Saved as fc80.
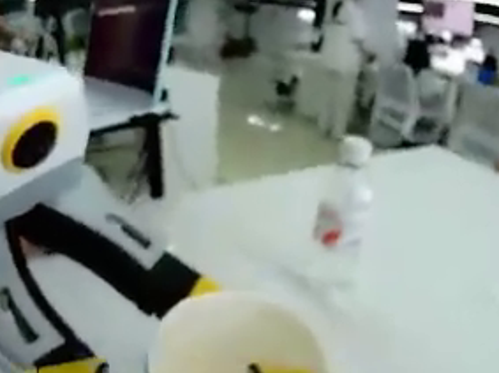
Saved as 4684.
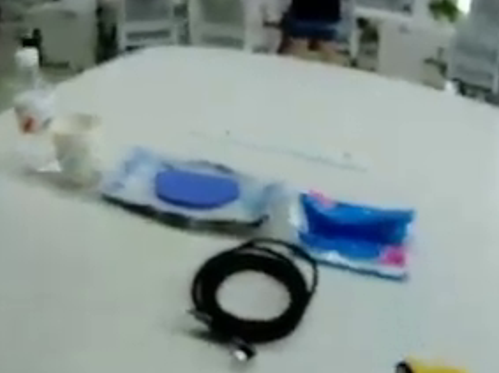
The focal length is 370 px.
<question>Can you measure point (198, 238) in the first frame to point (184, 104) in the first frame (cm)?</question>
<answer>Approx. 162.7 centimetres</answer>
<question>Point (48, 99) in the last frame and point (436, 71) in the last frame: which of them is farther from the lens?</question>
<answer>Point (436, 71) in the last frame</answer>
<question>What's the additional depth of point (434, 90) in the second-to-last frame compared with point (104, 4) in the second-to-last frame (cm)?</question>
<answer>Approx. 211.0 centimetres</answer>
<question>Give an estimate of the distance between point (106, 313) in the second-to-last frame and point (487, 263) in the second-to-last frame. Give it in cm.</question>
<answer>Approx. 54.7 centimetres</answer>
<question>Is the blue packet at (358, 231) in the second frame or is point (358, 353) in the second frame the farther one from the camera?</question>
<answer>The blue packet at (358, 231) in the second frame</answer>
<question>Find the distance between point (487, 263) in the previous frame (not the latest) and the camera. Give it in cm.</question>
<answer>Approx. 49.5 centimetres</answer>
